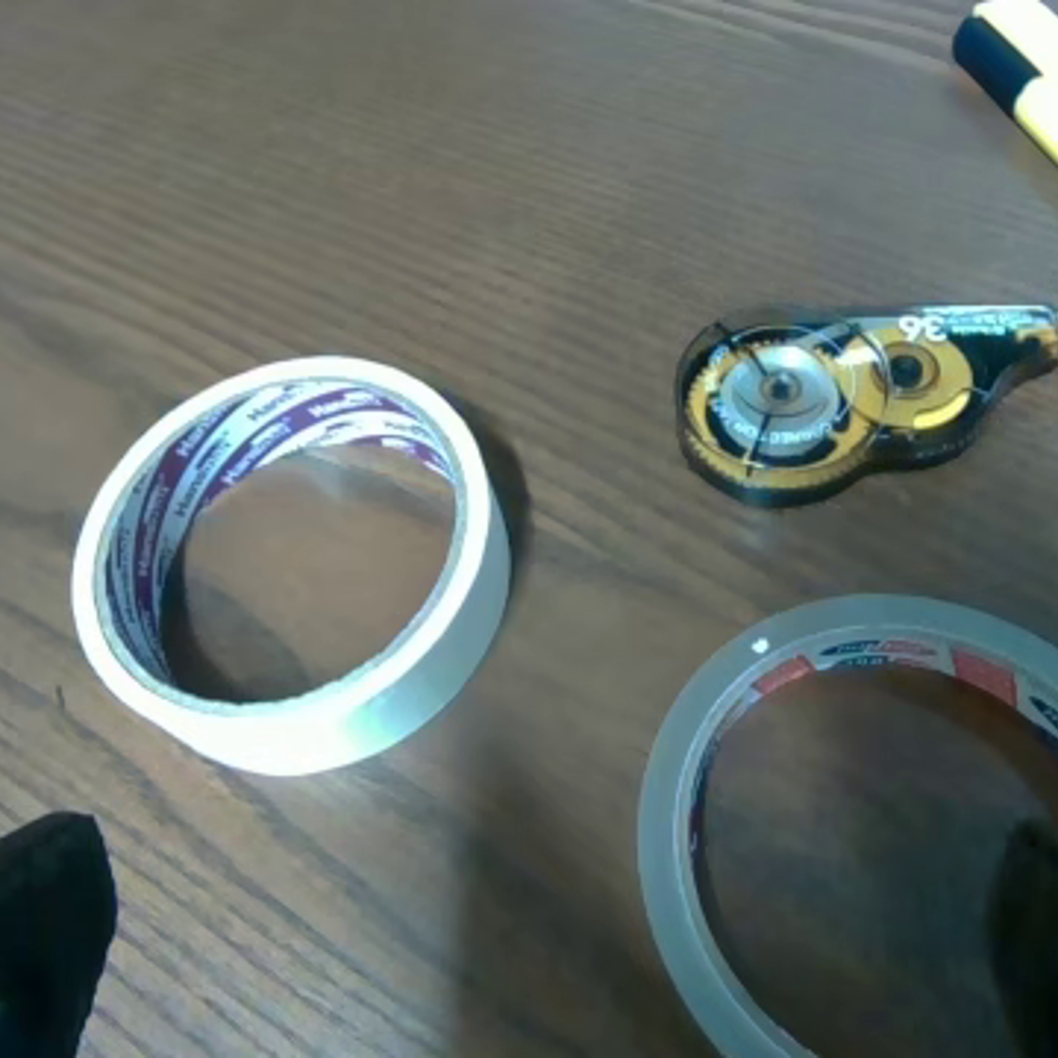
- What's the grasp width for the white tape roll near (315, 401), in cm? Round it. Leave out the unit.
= 9
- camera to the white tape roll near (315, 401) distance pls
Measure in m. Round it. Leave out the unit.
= 0.23
